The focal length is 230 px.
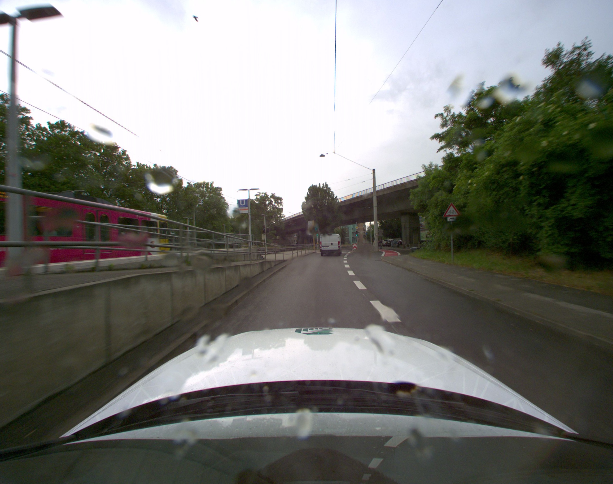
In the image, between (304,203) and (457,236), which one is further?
(304,203)

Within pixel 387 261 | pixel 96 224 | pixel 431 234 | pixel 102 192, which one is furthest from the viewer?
pixel 102 192

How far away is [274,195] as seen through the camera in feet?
226

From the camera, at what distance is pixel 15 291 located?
193 cm

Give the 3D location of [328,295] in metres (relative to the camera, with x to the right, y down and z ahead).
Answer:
(0.49, 1.53, 6.51)

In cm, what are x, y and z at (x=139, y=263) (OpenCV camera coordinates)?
(-423, 56, 567)

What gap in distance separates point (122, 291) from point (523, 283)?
9.30 metres

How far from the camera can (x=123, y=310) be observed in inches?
111

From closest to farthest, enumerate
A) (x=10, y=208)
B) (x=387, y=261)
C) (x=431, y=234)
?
(x=10, y=208), (x=387, y=261), (x=431, y=234)

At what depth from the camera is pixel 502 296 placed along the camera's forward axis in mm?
5660

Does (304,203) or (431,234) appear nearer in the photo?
(431,234)

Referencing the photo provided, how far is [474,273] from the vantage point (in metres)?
8.90

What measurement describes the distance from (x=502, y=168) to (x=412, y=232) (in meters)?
36.5

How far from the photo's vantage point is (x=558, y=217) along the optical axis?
7.10 metres

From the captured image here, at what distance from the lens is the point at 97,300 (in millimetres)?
2488

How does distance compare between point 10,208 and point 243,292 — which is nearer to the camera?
point 10,208

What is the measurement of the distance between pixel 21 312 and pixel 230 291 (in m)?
4.61

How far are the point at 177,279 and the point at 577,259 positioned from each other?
11199mm

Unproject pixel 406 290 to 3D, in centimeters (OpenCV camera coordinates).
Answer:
(295, 151, 708)

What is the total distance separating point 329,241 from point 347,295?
52.5ft

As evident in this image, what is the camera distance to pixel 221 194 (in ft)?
154

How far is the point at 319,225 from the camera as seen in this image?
125ft

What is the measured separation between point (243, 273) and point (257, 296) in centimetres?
165
